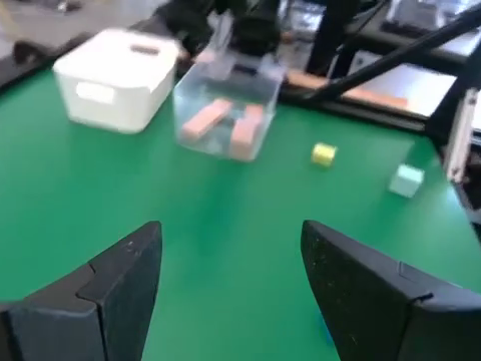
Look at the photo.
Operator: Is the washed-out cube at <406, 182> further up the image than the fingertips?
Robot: yes
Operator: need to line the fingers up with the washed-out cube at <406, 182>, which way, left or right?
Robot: right
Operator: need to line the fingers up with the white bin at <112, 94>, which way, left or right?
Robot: left
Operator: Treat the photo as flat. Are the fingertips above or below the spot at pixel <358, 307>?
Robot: above
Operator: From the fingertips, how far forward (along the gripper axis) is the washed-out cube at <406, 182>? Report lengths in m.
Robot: 0.321
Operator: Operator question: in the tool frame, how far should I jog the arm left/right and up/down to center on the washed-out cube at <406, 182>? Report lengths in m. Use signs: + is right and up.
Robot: (0.270, -0.093)
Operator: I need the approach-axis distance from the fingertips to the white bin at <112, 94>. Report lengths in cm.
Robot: 36.2
